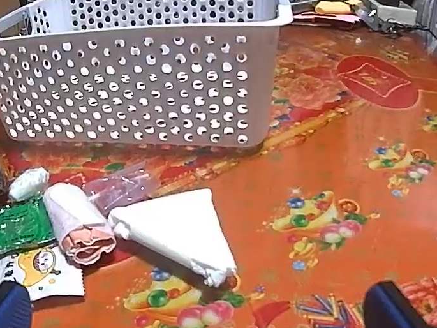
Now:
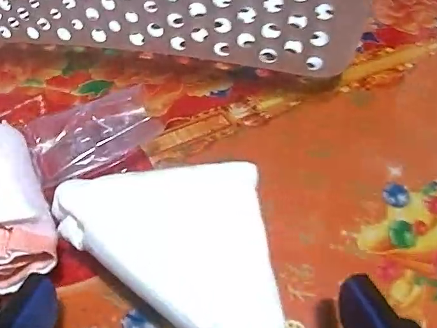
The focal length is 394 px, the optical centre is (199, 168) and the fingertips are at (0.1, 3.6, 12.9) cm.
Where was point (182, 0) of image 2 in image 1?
[163, 111]
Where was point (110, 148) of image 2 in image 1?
[132, 195]
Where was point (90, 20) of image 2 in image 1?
[108, 125]
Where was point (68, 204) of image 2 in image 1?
[119, 216]
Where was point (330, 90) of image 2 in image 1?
[255, 154]
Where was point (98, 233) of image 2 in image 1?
[137, 227]
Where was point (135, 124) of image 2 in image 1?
[144, 182]
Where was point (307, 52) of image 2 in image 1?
[237, 133]
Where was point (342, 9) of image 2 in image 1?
[252, 106]
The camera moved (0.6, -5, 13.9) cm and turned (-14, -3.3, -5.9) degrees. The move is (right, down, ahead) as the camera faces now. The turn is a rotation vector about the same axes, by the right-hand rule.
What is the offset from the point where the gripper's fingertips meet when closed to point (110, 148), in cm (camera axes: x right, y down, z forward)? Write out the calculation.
Match in image 1: (132, 195)
Lens distortion: small
Corrected for the turn = (132, 195) rotated by (14, 3.3, 5.9) degrees = (157, 92)
Shift in y = 92 - 148 = -56 px
Pixels from centre = 92 - 168 = -76 px
Depth = (focal length * move down - pixels from centre * move ahead) / shift = (394 * (-5) - (-76) * 13.9) / (-56) = (-1970 - (-1056.4)) / (-56) = -913.6 / (-56) = 16.3 cm
Right of the camera = (x - centre x) * depth / focal length = (110 - 199) * 16.3 / 394 = -3.7 cm
Down from the camera = (y - centre y) * depth / focal length = (148 - 168) * 16.3 / 394 = -0.8 cm
Offset = (right, down, depth) - fingertips = (-3.7, -0.8, 16.3) - (0.1, 3.6, 12.9) = (-3.8, -4.4, 3.4) cm
If I closed now, would that point be between the fingertips? no
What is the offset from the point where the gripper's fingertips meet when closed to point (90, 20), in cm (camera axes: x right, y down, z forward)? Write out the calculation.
Match in image 1: (108, 125)
Lens distortion: too large to triangulate
Estimated depth ≈ 19.9 cm
Right of the camera ≈ -6.0 cm
Down from the camera ≈ -8.1 cm
Offset = (right, down, depth) - fingertips = (-6.0, -8.1, 19.9) - (0.1, 3.6, 12.9) = (-6.1, -11.7, 7.0) cm
If I closed now, would that point be between the fingertips? no
